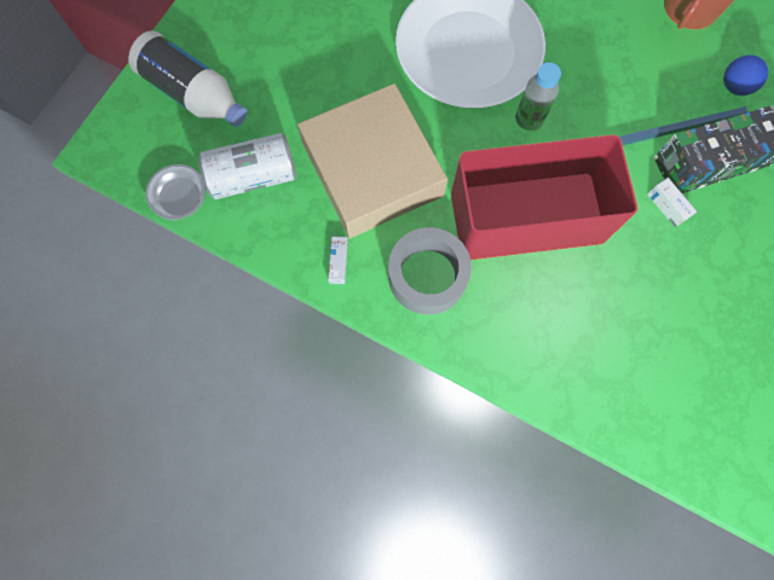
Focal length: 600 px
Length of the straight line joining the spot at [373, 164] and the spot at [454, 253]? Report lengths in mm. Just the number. 162
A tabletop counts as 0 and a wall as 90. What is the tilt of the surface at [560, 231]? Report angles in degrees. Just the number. 90
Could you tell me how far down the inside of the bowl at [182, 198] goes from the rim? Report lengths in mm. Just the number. 17
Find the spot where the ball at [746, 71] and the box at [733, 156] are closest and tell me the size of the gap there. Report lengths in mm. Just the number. 43
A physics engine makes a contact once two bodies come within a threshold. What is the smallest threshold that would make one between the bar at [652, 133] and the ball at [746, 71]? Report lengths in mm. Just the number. 15
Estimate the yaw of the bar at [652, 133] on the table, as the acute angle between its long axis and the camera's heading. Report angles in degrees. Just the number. 75
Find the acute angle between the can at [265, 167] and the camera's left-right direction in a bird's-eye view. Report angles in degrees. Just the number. 15
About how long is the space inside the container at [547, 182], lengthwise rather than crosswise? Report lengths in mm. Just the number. 202
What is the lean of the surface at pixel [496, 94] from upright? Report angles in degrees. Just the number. 64
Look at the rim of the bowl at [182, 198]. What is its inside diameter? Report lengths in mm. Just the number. 76
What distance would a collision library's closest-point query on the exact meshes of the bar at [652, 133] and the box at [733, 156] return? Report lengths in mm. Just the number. 20
